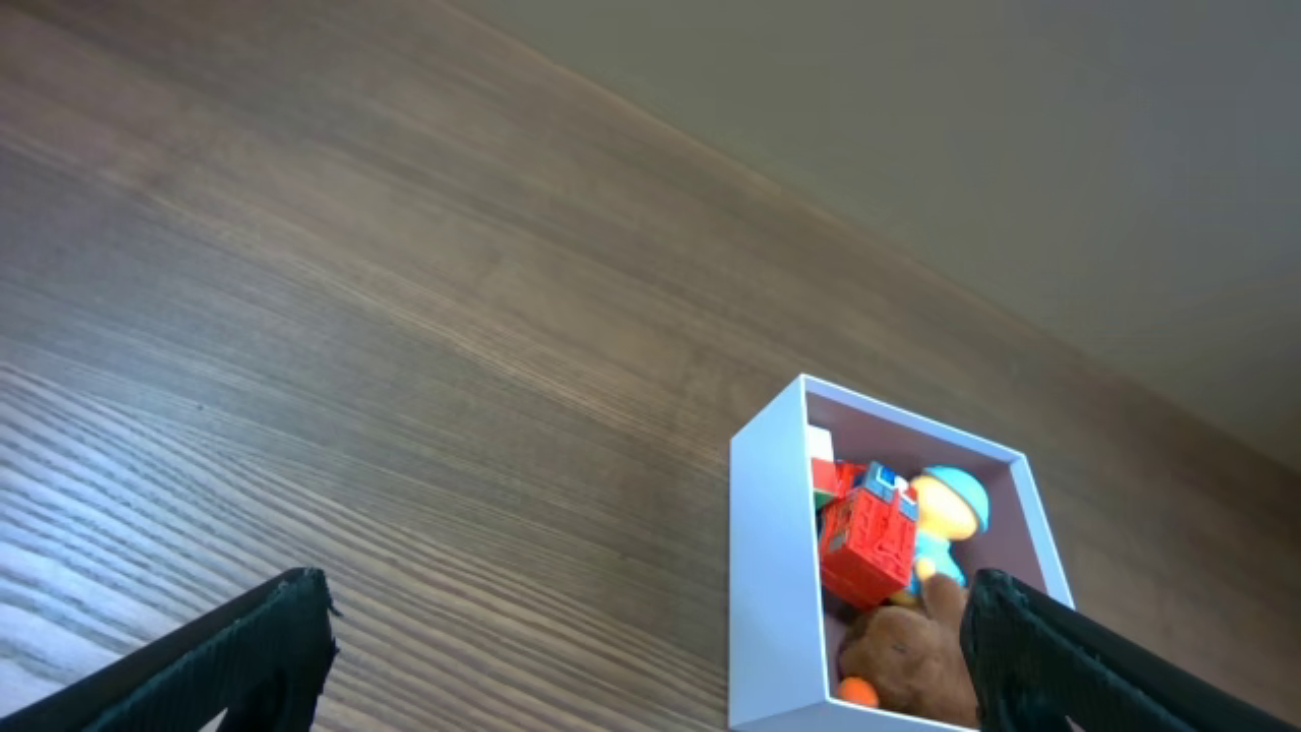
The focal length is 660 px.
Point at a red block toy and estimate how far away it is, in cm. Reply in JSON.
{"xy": [869, 519], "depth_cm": 39.8}
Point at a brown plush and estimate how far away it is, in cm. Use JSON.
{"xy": [901, 653], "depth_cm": 36.5}
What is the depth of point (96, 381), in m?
0.329
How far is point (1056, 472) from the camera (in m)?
0.624
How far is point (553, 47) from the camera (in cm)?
65.6
